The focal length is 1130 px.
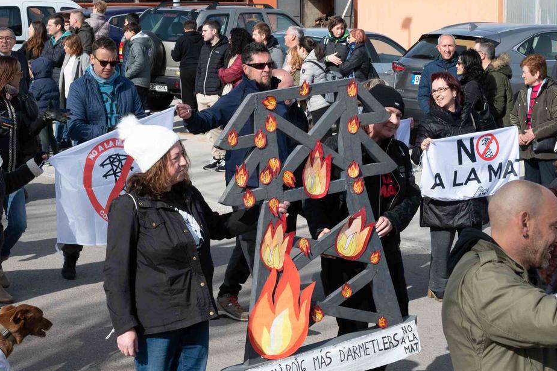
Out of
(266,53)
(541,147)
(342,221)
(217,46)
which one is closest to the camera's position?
(342,221)

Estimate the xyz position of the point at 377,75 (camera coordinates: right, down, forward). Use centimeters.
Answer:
(132, -146, 1512)

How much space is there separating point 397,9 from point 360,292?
91.4 ft

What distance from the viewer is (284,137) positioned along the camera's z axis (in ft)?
21.9

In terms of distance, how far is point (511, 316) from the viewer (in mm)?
3199

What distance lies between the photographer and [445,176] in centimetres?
862

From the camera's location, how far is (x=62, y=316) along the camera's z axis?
27.6 feet

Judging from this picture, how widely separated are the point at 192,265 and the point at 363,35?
1105cm

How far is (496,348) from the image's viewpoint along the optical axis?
131 inches

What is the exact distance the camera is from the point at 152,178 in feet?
16.7

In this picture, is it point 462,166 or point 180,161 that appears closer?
point 180,161

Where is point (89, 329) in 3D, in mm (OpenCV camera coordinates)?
(-1355, 1033, 8075)

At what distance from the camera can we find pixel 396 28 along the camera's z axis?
1315 inches

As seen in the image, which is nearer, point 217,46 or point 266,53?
point 266,53

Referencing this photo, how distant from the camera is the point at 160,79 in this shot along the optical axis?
19424 mm

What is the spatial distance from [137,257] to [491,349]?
7.13ft

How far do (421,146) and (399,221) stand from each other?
2621mm

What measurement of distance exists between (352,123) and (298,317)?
1.07 m

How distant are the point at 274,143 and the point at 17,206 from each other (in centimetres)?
406

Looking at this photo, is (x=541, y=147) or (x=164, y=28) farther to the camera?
(x=164, y=28)

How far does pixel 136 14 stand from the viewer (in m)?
20.7

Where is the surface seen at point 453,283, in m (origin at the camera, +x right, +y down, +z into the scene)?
(0.53, 0.30, 3.45)

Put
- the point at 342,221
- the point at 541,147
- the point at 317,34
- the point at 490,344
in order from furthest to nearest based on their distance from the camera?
the point at 317,34
the point at 541,147
the point at 342,221
the point at 490,344
